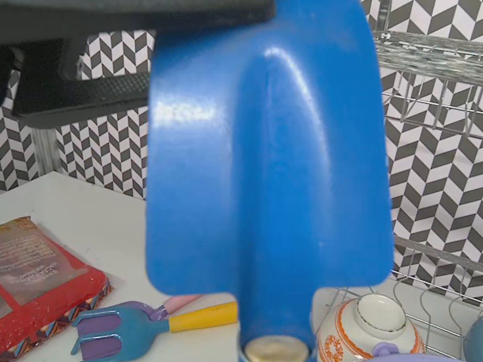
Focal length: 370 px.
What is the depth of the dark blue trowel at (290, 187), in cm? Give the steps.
Physical span ~ 5.4 cm
Opposite edges: (146, 187), (387, 187)
Apparent span = 387 - 146 = 241 px
Depth = focal length * physical span / apparent span = 370 * 5.4 / 241 = 8.3 cm
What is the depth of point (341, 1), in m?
0.091
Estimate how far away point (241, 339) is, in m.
0.077
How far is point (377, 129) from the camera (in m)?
0.086
